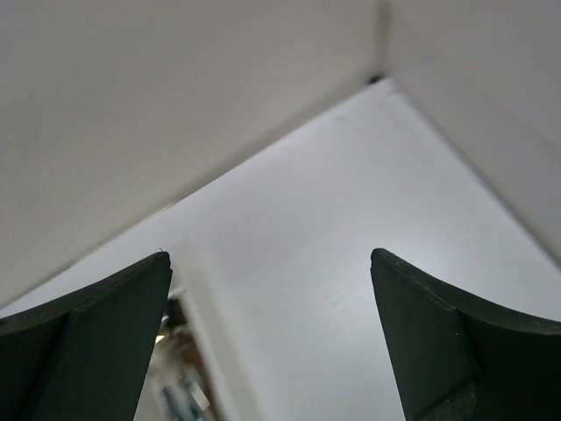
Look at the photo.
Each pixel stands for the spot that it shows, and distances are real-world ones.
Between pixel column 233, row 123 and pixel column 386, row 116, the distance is 246 mm.
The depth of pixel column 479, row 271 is 443 mm.
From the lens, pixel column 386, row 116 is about 558 mm away.
